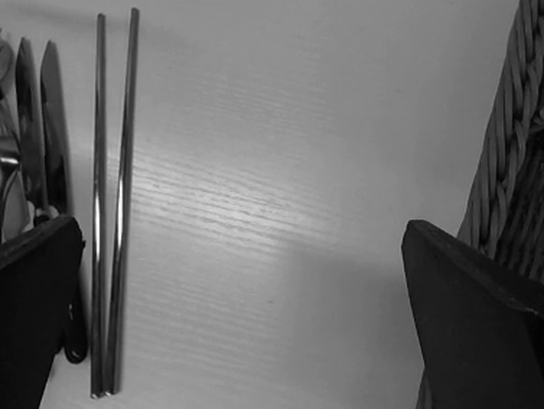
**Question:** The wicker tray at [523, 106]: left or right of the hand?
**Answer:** Right.

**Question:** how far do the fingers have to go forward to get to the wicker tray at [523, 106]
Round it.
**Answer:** 9 centimetres.

